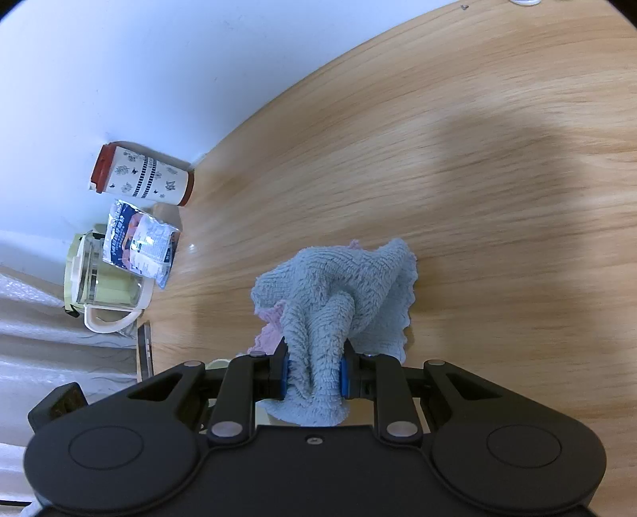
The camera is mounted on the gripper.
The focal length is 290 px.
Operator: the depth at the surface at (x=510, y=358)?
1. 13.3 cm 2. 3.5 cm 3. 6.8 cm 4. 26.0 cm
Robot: 1
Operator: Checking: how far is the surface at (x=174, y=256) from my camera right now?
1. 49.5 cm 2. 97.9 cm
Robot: 1
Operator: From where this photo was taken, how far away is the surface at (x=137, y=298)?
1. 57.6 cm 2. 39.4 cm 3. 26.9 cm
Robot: 1
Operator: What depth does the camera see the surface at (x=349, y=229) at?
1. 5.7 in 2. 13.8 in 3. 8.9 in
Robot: 3
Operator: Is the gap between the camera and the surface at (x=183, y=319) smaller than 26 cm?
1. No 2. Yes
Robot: 1
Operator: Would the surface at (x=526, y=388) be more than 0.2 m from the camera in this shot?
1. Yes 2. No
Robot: 2
